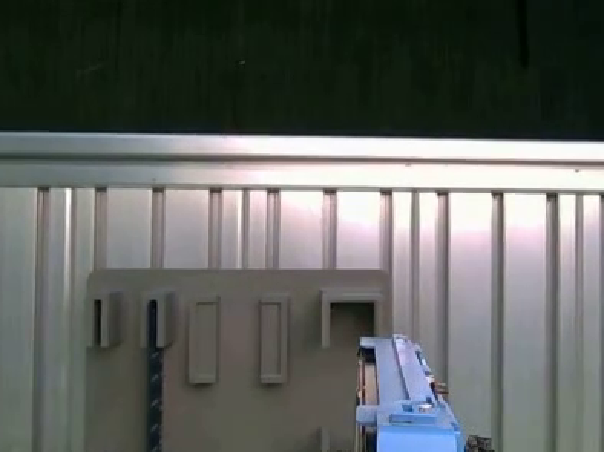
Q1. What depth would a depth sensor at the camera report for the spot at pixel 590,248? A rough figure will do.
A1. Close to 16 inches.

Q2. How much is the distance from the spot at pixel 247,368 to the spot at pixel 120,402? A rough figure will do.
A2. The distance is about 3 inches.

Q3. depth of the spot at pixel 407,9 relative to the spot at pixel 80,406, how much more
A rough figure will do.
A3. The spot at pixel 407,9 sits 32 inches further back.

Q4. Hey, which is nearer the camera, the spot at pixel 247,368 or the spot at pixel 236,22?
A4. The spot at pixel 247,368 is the nearer one.

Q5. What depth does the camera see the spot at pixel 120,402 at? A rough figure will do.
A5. Estimated at 17 inches.

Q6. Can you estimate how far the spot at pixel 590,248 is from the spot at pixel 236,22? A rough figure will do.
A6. Around 40 inches.

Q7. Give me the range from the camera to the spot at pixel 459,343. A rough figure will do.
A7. Depth: 17 inches.

